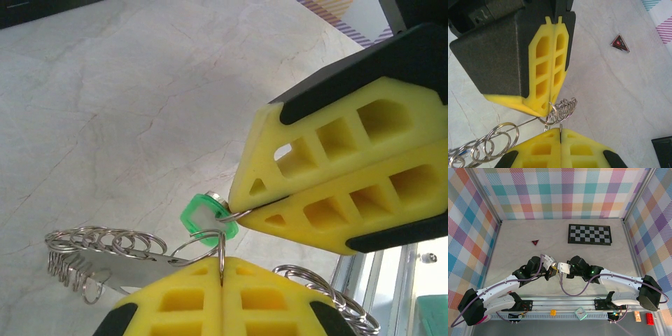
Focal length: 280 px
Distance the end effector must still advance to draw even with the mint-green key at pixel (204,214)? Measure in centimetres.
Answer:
1.8
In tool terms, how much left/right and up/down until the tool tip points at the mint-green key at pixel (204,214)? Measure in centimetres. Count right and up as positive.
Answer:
-0.6, 1.2
